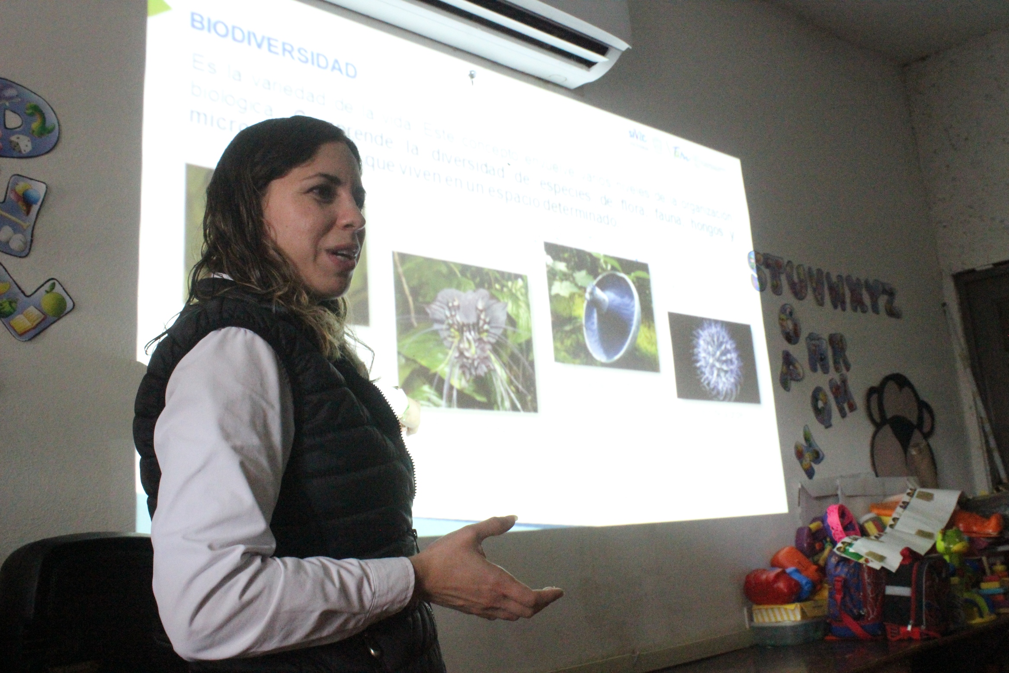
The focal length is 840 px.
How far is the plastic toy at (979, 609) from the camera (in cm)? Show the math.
Opposite edges: (971, 589), (981, 623)
True size ≈ 11.2 cm
Size in pixels = √((981 - 971)² + (623 - 589)²) = 35 px
Depth = focal length × true size / size in pixels = 840 × 11.2 / 35 = 268.8 cm
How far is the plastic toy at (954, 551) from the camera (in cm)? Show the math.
Opposite edges: (939, 532), (962, 563)
True size ≈ 12.0 cm
Size in pixels = √((962 - 939)² + (563 - 532)²) = 39 px
Depth = focal length × true size / size in pixels = 840 × 12.0 / 39 = 258.5 cm
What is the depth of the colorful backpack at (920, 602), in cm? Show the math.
Opposite edges: (921, 558), (920, 639)
True size ≈ 23.0 cm
Size in pixels = √((921 - 920)² + (639 - 558)²) = 81 px
Depth = focal length × true size / size in pixels = 840 × 23.0 / 81 = 238.5 cm
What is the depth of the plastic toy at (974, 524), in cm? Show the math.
Opposite edges: (951, 521), (1002, 526)
True size ≈ 17.0 cm
Size in pixels = √((1002 - 951)² + (526 - 521)²) = 51 px
Depth = focal length × true size / size in pixels = 840 × 17.0 / 51 = 280.0 cm
